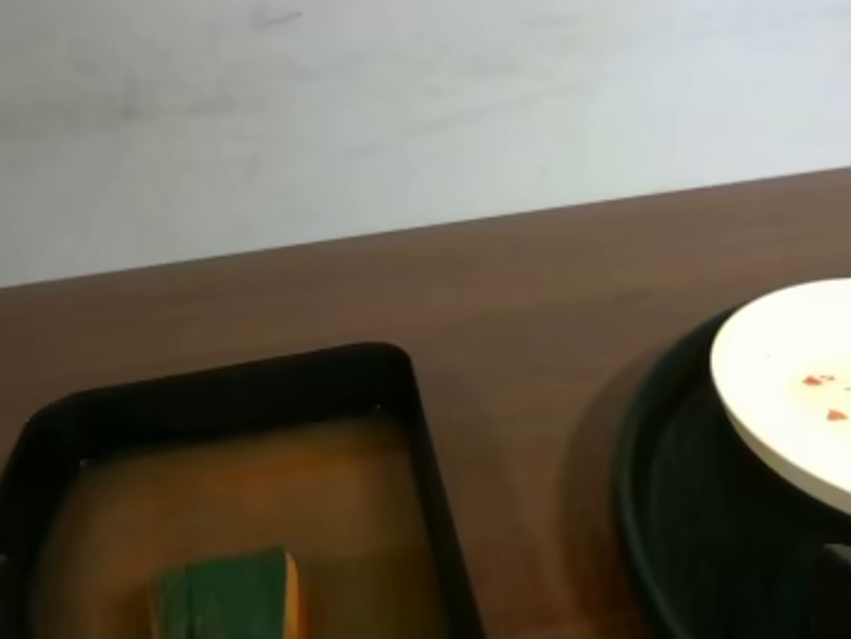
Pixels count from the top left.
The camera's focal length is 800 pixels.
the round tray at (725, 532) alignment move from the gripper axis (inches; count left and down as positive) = [-5, 6]
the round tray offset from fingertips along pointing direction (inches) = 7
